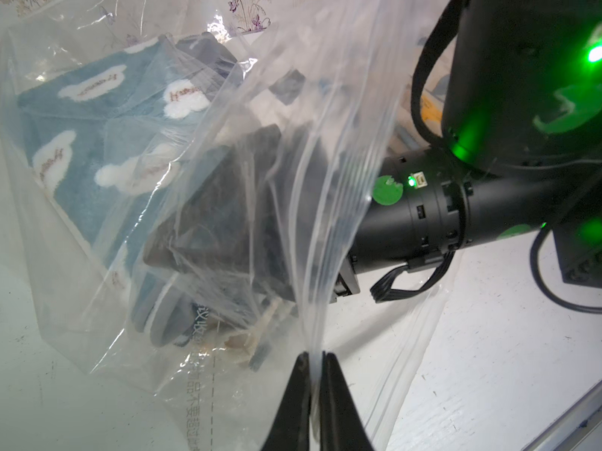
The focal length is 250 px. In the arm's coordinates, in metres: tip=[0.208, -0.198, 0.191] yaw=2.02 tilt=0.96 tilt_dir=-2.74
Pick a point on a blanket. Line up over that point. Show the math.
Blanket: pixel (90, 129)
Spot straight below the gripper: (319, 365)
Offset right in the picture ~ -0.194 m
Offset up in the picture ~ 0.170 m
Picture right, in the arm's axes = (cos(yaw), sin(yaw)) = (cos(2.02), sin(2.02)) = (-0.434, 0.901)
Picture up, in the arm's axes = (-sin(yaw), cos(yaw)) = (-0.901, -0.434)
Move = offset right * picture right + offset up * picture up = -0.194 * (-0.434, 0.901) + 0.170 * (-0.901, -0.434) = (-0.069, -0.249) m
Goal = tip + move = (0.208, -0.198) + (-0.069, -0.249) = (0.139, -0.447) m
Length of the move = sqrt((-0.069)**2 + (-0.249)**2) = 0.258 m
Lined up before moving (within 0.02 m)? 0.258 >= 0.02, so no
